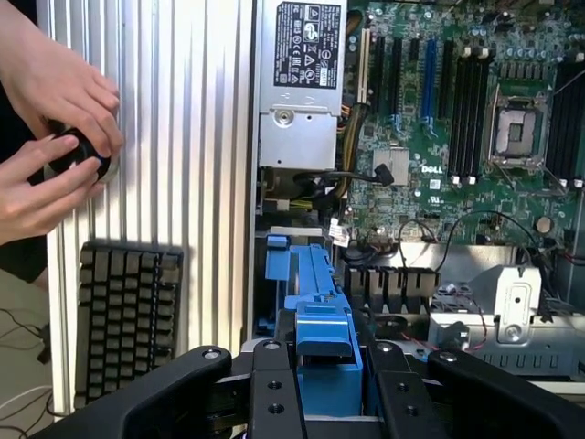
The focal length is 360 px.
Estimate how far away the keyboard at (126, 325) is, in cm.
46.0
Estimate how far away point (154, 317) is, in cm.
45.7
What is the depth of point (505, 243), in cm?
46.1
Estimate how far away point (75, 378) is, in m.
0.460
